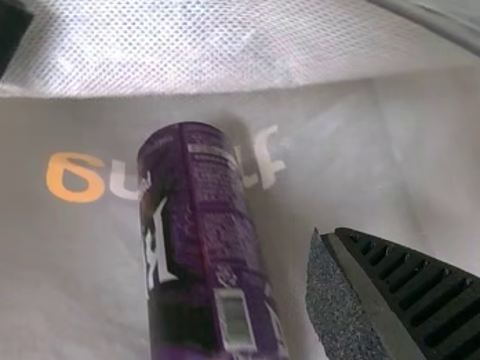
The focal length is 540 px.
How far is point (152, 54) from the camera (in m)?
0.13
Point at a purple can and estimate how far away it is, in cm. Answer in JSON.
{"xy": [220, 356], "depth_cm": 20.8}
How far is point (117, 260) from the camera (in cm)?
29.2
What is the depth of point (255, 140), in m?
0.35
